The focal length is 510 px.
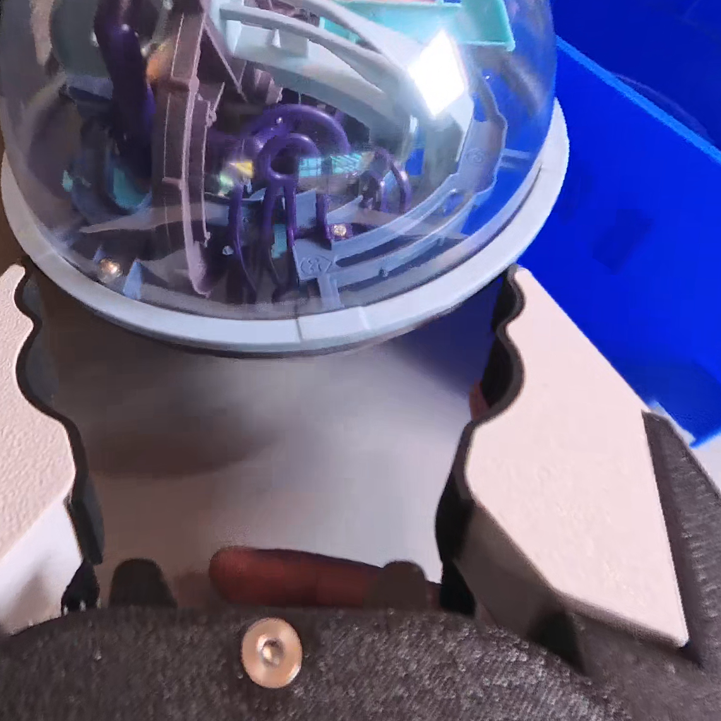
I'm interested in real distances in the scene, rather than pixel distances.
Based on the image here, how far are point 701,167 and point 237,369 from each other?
15.4 cm

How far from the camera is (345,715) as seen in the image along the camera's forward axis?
5.0cm

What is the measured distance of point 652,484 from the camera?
0.081 m

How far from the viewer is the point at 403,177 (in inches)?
4.24

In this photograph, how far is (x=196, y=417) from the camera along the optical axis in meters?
0.181

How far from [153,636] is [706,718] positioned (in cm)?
5.4

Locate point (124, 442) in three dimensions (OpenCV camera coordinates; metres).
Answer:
(-0.084, 0.028, 0.170)

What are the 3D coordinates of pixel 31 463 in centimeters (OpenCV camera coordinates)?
(-4.8, 1.5, 6.8)

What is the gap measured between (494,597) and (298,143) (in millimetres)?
85

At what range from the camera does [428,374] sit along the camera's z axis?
21.1cm

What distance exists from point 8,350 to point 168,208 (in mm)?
42

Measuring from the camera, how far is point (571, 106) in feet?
0.547

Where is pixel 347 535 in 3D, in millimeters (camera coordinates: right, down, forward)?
(-7, 55, 173)

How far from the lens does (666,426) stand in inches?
3.59

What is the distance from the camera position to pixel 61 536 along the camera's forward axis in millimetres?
64

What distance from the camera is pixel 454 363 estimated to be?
0.216 m
